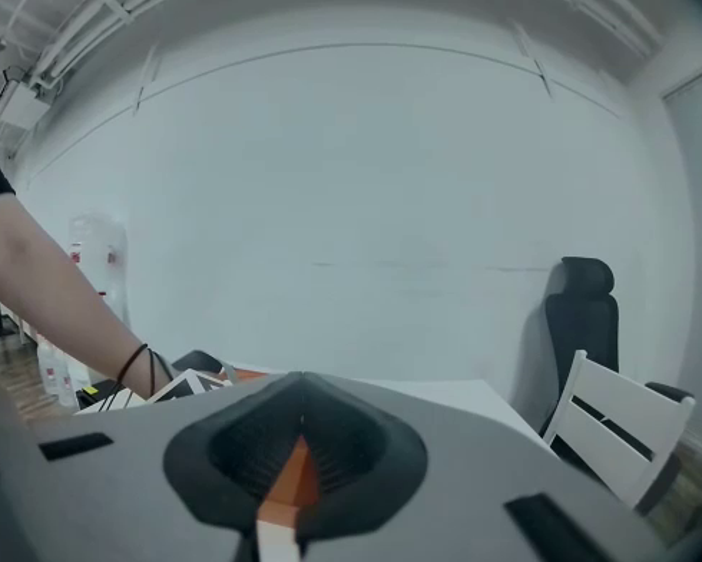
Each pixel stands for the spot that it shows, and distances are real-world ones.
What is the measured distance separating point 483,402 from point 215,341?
971 mm

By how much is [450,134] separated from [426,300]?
0.68 meters

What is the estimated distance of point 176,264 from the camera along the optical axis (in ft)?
2.56

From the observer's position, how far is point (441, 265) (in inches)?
31.86

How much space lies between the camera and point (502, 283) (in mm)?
818

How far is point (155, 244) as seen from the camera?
0.77 metres

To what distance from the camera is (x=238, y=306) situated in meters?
0.81

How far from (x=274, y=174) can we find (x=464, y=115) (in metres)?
0.86

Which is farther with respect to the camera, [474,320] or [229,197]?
[474,320]

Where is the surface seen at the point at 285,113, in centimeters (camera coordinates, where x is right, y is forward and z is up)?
(-25.1, 73.5, 70.7)

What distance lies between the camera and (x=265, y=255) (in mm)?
790

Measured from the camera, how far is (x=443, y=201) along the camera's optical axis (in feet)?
2.59

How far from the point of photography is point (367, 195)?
2.560ft

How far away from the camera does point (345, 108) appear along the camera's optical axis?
742 mm

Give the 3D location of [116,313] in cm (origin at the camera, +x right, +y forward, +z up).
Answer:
(-119.9, 73.2, -20.1)

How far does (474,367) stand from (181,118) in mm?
1806

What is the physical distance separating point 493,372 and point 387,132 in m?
1.08

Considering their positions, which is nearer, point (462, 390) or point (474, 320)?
point (462, 390)

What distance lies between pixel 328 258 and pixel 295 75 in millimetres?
862

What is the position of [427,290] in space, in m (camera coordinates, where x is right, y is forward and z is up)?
(0.289, 0.817, -0.037)
